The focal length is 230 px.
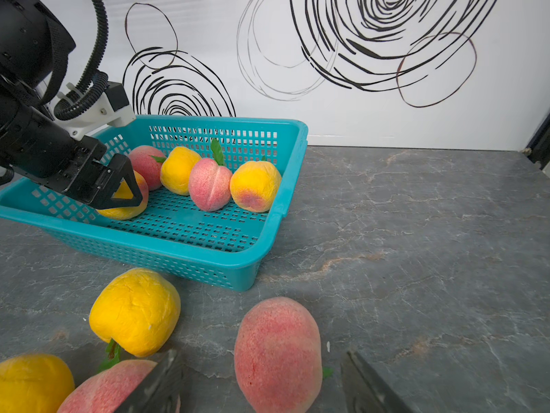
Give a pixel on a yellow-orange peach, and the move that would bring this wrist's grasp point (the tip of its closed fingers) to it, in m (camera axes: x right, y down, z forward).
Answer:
[123, 214], offset (-0.237, -0.039, 0.251)

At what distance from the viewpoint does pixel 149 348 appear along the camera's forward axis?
20.2 centimetres

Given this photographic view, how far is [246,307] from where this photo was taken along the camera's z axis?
26.2cm

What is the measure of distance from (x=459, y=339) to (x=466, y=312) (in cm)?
3.2

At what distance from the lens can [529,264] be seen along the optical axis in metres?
0.29

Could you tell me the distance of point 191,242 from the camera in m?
0.33

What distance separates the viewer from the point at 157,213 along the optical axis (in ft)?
1.24

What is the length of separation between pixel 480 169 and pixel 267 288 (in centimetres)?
42.0

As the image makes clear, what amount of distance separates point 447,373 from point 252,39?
55.5cm

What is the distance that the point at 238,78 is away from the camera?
0.51m

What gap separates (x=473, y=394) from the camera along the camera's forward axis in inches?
7.96

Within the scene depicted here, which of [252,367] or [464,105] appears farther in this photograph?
[464,105]

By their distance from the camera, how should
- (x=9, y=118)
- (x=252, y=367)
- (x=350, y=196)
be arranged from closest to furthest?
(x=252, y=367), (x=9, y=118), (x=350, y=196)

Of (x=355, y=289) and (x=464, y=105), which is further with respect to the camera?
(x=464, y=105)

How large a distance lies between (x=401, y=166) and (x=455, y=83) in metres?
0.18

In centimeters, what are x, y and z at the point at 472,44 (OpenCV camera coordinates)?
(33.7, -25.8, 41.4)

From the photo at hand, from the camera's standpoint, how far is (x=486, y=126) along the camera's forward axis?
479mm

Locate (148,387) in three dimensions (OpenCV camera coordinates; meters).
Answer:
(-0.038, 0.050, 0.067)
